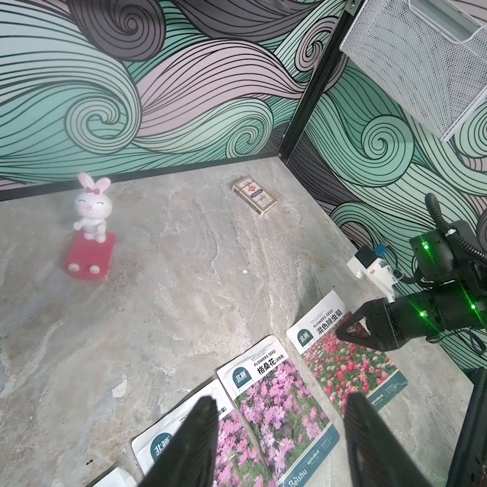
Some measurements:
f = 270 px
[request] From the tips of the fingers, how far is it to the white rabbit figurine? Tell me briefly.
[reply] 14.5 in.
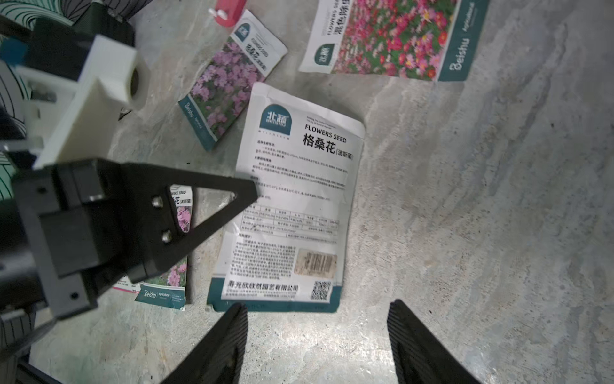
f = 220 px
[request] From the tips of the fingers, how far is it to the seed packet @ (241, 64)? Tell me briefly.
[reply] 12.4 in.
